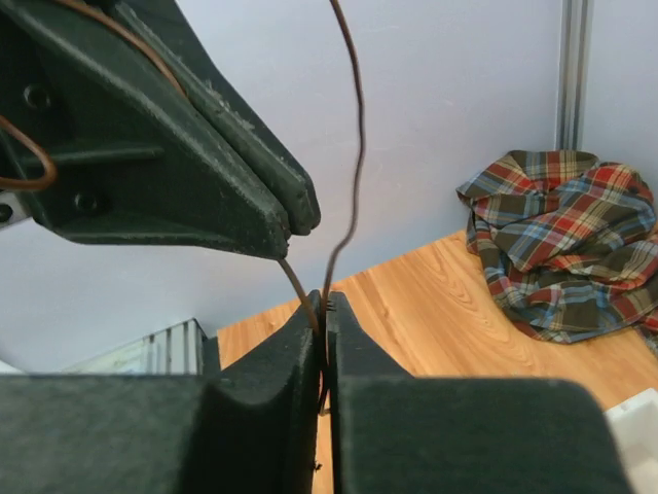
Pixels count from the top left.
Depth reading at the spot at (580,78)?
697 mm
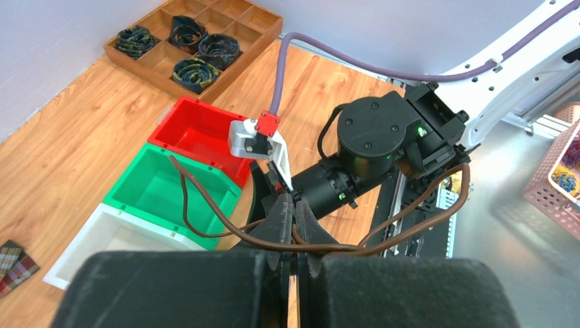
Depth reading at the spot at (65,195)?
518 mm
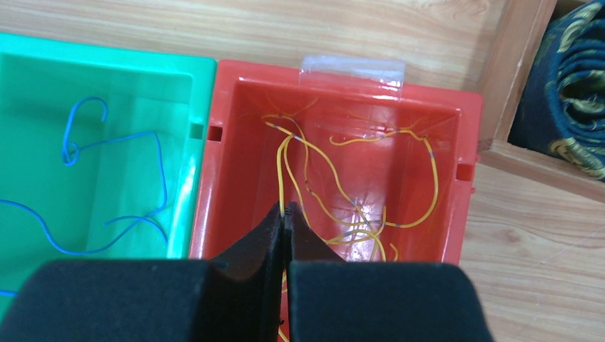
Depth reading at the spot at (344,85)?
135 mm
